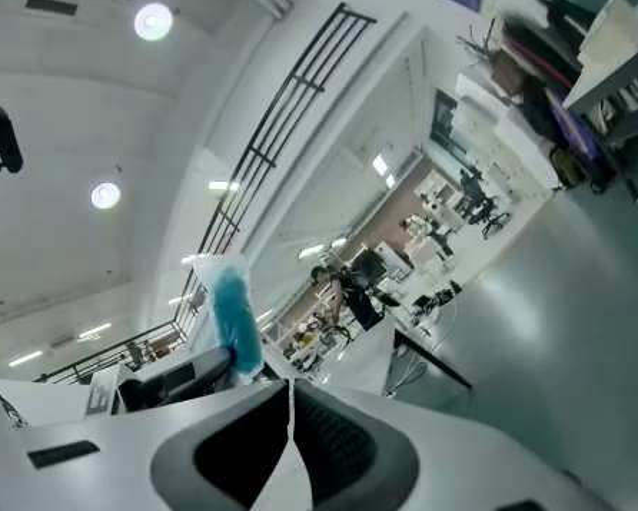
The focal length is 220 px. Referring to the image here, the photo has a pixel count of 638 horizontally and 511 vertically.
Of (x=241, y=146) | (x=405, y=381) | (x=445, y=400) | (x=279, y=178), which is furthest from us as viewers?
(x=241, y=146)

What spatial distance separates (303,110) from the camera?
2764mm

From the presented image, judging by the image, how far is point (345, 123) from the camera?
2425mm

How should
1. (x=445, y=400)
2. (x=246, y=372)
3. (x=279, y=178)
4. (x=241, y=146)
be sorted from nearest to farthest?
(x=246, y=372) < (x=445, y=400) < (x=279, y=178) < (x=241, y=146)

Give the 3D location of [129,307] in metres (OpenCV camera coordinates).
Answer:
(-6.484, 1.668, 5.665)

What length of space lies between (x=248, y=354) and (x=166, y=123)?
5.164 m

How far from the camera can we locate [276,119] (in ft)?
9.607

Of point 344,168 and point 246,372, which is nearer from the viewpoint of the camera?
point 246,372

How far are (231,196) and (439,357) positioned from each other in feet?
12.218

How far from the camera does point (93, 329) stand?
4.564m

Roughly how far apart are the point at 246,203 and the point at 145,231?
10.666ft

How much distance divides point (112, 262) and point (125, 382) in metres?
6.673

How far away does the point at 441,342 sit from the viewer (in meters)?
1.796

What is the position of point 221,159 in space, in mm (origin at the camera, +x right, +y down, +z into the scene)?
(-1740, -1787, 3567)

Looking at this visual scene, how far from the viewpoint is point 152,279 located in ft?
16.498

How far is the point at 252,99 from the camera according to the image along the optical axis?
3087 mm

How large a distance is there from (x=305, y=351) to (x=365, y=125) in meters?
3.942

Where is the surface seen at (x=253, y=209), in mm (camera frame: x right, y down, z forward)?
(-948, -687, 3079)

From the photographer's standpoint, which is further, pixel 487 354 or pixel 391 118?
pixel 391 118

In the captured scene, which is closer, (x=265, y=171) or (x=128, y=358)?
(x=265, y=171)

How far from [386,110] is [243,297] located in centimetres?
438.7

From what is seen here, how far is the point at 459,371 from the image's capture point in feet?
4.174

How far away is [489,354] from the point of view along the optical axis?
45.84 inches
